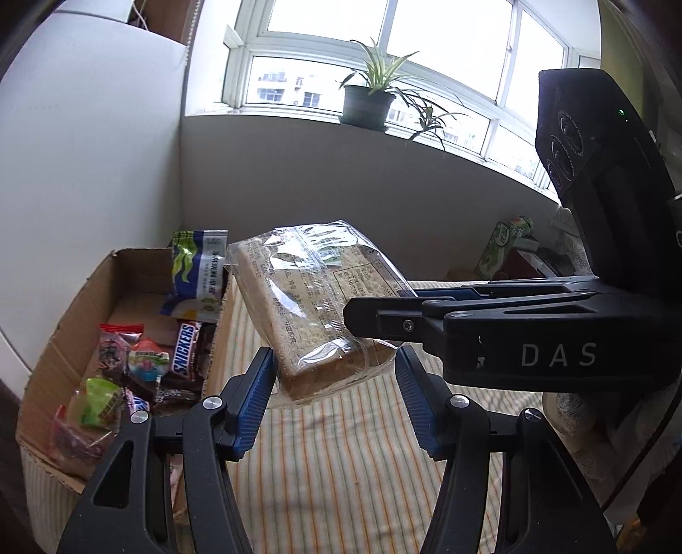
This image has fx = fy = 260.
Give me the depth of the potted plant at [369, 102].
571 mm
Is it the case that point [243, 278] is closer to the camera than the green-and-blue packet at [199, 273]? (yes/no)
Yes
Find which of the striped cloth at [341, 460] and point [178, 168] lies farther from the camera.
Point [178, 168]
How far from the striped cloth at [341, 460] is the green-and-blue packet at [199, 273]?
216 mm
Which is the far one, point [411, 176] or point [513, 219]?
Point [513, 219]
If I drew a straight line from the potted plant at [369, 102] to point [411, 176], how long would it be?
254 mm
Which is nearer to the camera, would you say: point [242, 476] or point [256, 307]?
Point [256, 307]
